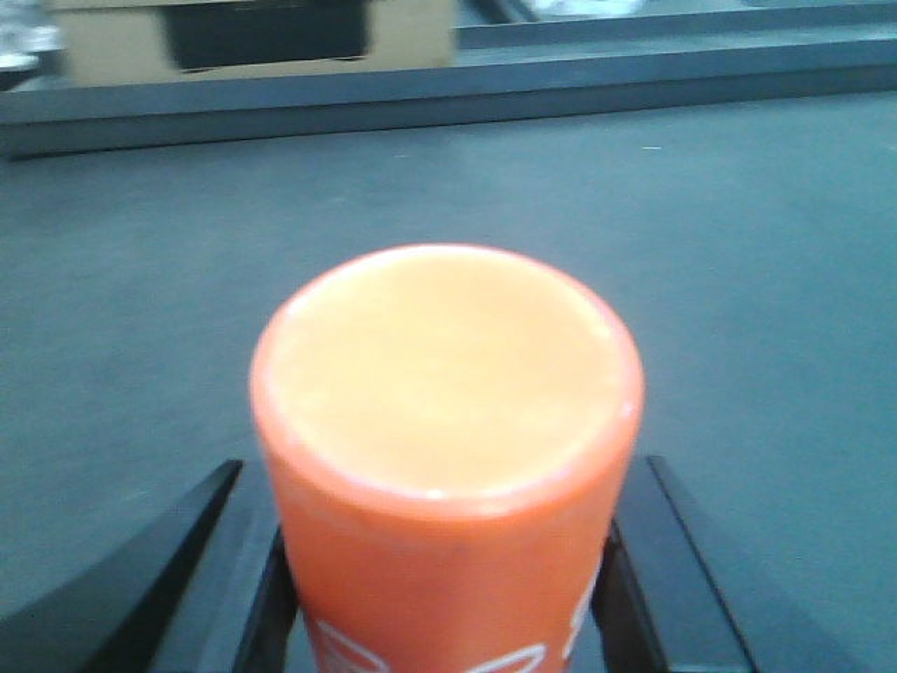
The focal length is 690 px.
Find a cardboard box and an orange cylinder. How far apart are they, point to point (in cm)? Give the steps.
Cardboard box: pixel (119, 41), depth ≈ 80.2 cm
Orange cylinder: pixel (446, 391), depth ≈ 8.8 cm
Difference in the image plane ≈ 48.4 cm
Depth difference = 80.2 - 8.8 = 71.4 cm
Distance = sqrt(difference in the image plane^2 + depth difference^2) = sqrt(48.4^2 + 71.4^2) = 86.3 cm
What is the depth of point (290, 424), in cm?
8.2
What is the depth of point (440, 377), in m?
0.090
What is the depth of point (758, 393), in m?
0.548
